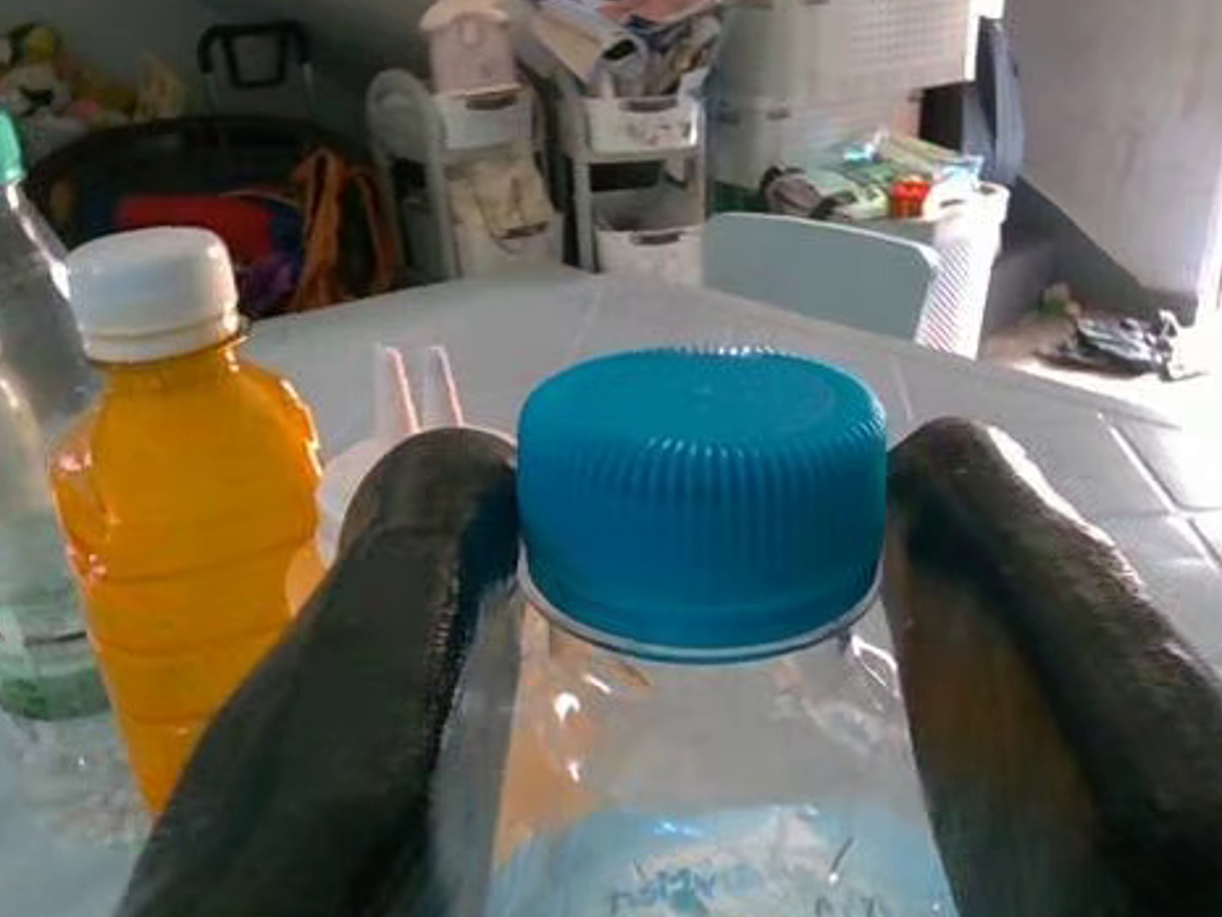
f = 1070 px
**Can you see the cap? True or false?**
True

